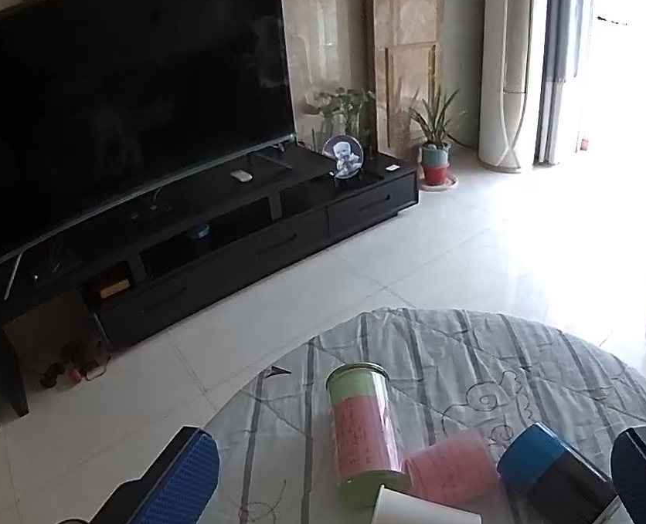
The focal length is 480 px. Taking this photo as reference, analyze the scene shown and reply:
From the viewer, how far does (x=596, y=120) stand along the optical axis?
9.101ft

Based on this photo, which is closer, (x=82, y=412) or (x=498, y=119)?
(x=82, y=412)

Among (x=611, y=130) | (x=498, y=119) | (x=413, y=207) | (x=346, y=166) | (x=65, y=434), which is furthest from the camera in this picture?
(x=611, y=130)

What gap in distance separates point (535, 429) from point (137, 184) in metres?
1.653

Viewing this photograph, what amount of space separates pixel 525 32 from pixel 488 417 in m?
2.396

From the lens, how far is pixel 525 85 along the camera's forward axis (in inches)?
92.33

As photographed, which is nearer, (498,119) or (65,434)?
(65,434)

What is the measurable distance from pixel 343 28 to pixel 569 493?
7.195ft

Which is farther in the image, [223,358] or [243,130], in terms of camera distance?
[243,130]

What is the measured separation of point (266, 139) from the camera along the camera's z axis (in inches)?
76.00

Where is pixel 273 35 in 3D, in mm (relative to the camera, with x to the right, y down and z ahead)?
(-225, -884, 1714)

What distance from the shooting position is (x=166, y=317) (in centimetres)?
171.6

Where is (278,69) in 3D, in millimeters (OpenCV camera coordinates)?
(-200, -768, 1805)

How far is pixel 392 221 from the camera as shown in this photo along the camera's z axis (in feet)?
7.296

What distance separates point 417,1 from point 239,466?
230.9 cm

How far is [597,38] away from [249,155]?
2350 millimetres

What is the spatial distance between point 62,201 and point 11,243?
243 mm

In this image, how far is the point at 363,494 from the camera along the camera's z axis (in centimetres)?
37.6

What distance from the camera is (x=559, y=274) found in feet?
5.767

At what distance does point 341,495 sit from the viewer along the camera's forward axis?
1.250 feet

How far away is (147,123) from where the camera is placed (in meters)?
1.611

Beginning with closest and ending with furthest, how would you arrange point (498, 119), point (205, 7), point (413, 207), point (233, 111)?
1. point (205, 7)
2. point (233, 111)
3. point (413, 207)
4. point (498, 119)

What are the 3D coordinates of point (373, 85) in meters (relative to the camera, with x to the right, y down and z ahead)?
(0.223, -0.872, 2.227)
